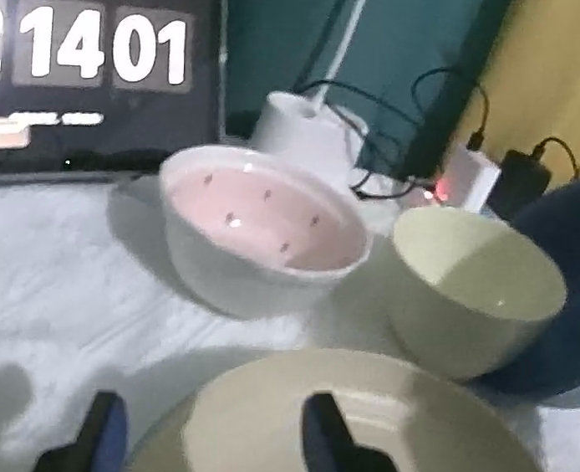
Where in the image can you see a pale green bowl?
[472, 292]

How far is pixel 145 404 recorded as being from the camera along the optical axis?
0.686 ft

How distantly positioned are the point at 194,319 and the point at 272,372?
0.081m

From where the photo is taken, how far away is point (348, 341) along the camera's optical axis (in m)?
0.300

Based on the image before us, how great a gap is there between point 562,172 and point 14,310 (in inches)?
22.45

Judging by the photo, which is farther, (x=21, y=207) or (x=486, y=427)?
(x=21, y=207)

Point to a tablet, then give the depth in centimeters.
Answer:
(50, 49), 28.5 centimeters

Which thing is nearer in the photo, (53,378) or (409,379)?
(53,378)

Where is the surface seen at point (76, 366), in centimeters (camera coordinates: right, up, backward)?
(-9.4, -5.8, -20.9)

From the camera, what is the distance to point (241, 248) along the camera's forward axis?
0.332 meters

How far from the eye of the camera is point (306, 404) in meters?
0.114

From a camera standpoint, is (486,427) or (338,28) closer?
(486,427)

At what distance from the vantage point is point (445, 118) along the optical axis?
0.506 meters

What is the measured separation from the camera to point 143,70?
0.329 meters

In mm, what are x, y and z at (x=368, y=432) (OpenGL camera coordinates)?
(37, -86, -216)

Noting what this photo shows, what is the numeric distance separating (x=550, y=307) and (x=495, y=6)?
31.7 cm

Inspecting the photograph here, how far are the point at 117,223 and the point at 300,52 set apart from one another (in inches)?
8.47

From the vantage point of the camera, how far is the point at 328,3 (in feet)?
1.270

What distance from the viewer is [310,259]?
0.314 meters
